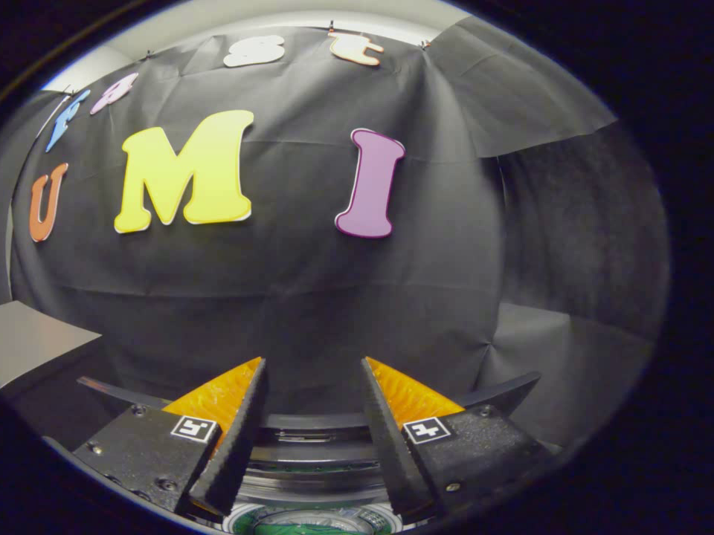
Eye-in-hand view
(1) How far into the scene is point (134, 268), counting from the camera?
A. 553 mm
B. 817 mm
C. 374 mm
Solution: C
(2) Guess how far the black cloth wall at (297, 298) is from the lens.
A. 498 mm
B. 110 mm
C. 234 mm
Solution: A
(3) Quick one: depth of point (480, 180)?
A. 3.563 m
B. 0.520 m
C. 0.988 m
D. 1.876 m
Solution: B
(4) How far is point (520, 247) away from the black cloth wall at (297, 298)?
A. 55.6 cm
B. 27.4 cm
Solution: A
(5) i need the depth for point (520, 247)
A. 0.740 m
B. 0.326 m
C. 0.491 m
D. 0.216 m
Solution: C
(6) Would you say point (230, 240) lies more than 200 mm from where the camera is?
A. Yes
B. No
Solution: A
